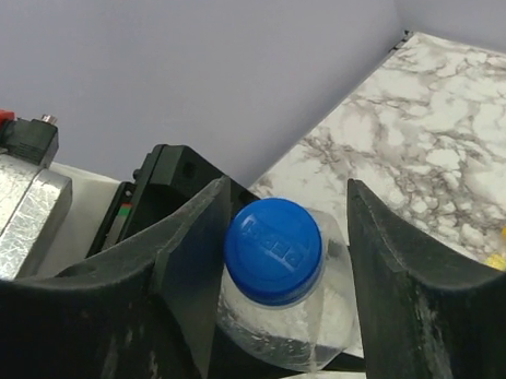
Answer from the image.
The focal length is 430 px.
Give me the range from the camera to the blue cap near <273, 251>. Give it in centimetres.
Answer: Approximately 12.0 cm.
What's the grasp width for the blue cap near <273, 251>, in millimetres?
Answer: I'd say 27 mm.
